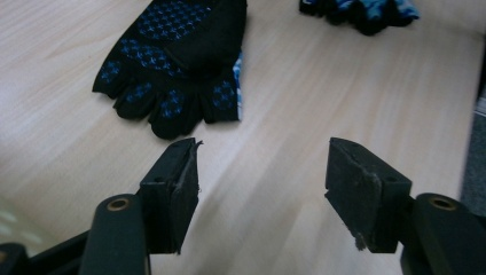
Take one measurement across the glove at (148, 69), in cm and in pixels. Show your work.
Physical size ≈ 8.1 cm
Opposite edges: (101, 69), (233, 69)
Apparent size = 233 - 101 = 132 px
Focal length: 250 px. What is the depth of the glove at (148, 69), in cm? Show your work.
Depth = focal length · physical size / apparent size = 250 · 8.1 / 132 = 15.3 cm
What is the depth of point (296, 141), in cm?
14.3
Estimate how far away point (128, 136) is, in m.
0.14
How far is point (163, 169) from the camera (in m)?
0.07
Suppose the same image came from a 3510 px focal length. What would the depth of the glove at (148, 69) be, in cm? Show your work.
Depth = focal length · physical size / apparent size = 3510 · 8.1 / 132 = 215.4 cm
